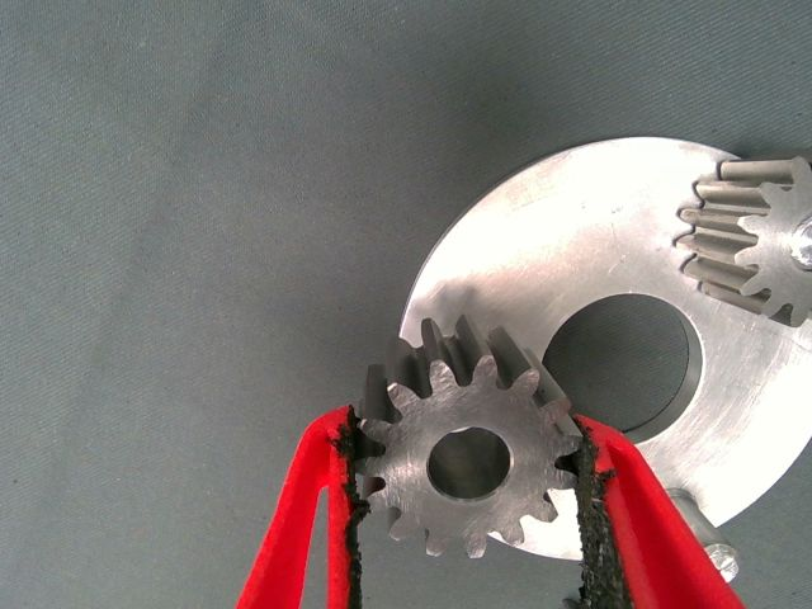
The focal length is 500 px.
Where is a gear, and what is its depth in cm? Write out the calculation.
Location: (751, 237)
Edges: (744, 161), (744, 307)
Apparent span = 307 - 161 = 146 px
Real span ~ 3.7 cm
Depth = focal length * real span / apparent span = 500 * 3.7 / 146 = 12.7 cm
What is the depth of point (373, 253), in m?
0.143
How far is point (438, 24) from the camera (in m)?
0.130
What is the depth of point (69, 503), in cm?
16.0
